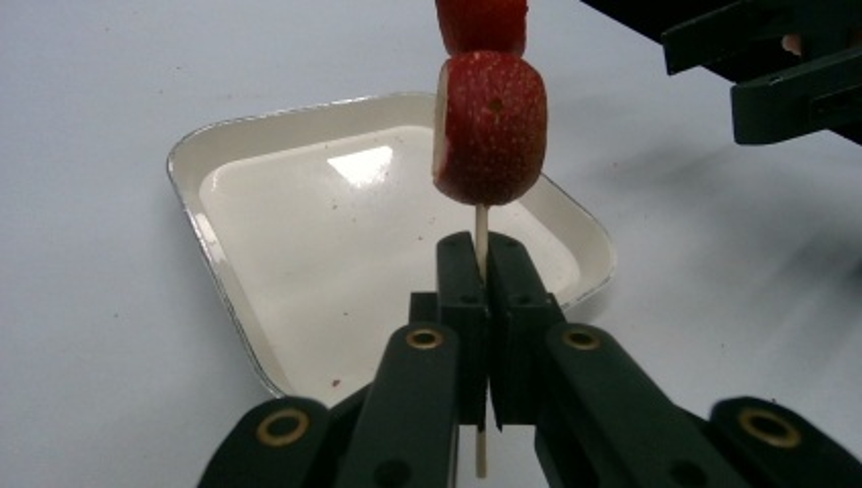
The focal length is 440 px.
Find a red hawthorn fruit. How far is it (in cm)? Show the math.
Pixel: (493, 98)
Opposite edges: (489, 51), (489, 204)
Apparent span = 204 - 51 = 153 px
Real span: about 2.8 cm
Depth = focal length * real span / apparent span = 440 * 2.8 / 153 = 8.1 cm
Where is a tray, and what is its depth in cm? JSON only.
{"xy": [322, 216], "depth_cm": 19.0}
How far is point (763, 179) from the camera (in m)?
0.291
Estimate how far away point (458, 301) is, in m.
0.077
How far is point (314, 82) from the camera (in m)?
0.273
